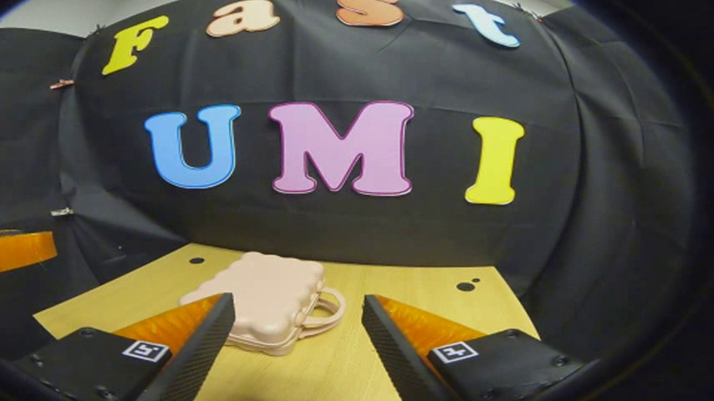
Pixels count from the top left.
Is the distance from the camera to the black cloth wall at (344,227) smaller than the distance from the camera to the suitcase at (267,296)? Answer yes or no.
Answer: no
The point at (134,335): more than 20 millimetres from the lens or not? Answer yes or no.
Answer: yes
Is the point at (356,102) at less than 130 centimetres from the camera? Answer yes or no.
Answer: yes
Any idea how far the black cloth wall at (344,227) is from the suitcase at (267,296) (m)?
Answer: around 0.372 metres
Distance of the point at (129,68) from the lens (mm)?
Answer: around 425 millimetres
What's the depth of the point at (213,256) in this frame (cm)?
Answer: around 71.3 centimetres
